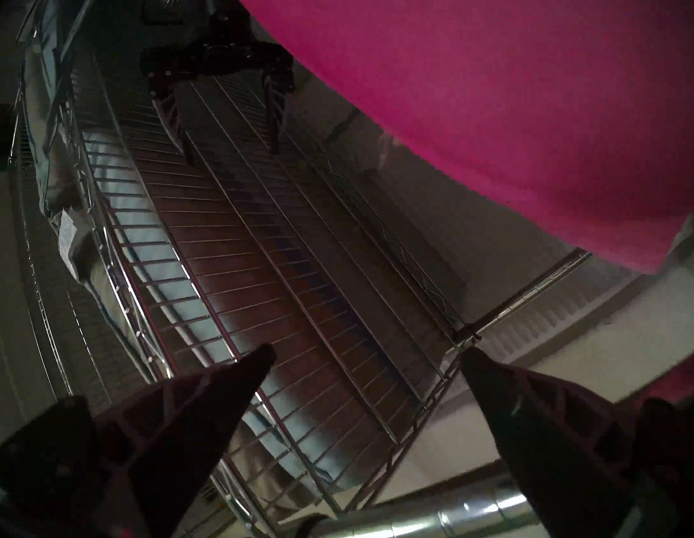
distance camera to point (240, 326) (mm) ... 266
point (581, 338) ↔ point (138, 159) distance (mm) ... 694
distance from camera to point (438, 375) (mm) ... 414
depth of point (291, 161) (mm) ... 573
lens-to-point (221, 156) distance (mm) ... 430
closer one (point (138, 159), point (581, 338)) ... point (138, 159)
